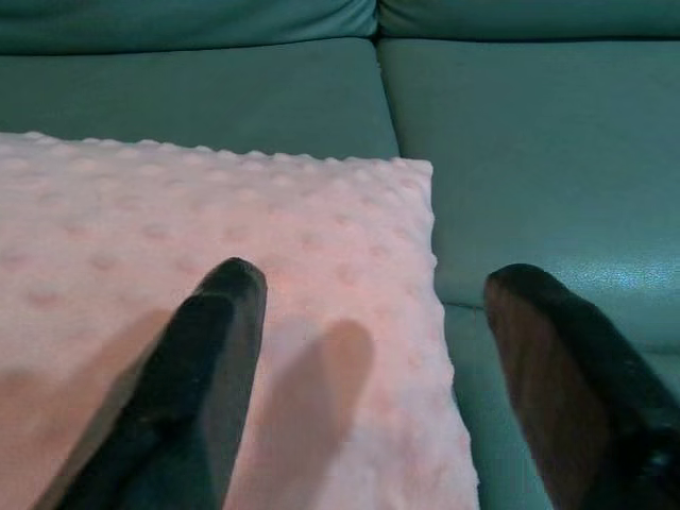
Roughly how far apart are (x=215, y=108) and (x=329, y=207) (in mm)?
206

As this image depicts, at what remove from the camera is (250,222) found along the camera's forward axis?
16.5 centimetres

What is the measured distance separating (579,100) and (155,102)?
35.7 centimetres

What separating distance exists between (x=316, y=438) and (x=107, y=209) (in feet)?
0.362

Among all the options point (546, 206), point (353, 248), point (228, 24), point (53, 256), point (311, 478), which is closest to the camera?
point (311, 478)

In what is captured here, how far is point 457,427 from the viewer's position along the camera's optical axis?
0.146 meters

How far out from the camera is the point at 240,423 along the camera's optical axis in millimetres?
80

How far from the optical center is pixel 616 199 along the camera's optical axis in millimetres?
319

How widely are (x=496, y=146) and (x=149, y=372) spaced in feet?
1.100

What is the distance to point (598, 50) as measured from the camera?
0.424 m

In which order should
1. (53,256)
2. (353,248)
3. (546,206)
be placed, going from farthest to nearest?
(546,206) > (353,248) > (53,256)

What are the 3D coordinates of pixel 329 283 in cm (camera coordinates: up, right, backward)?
(-1.1, -0.4, -15.4)

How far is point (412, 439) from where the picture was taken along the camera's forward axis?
0.129m

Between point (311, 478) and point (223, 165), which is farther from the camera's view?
point (223, 165)

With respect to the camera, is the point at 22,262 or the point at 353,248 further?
the point at 353,248

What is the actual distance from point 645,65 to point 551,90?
0.109 meters

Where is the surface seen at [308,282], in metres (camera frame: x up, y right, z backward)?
(-0.010, -0.012, -0.153)

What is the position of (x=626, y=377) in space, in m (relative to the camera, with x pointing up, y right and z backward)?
(-0.018, 0.041, -0.062)

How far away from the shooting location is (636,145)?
1.156 ft

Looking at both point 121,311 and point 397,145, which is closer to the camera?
point 121,311

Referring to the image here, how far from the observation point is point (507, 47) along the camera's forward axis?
0.423 m

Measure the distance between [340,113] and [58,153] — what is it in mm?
217

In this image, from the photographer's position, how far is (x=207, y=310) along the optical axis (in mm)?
73
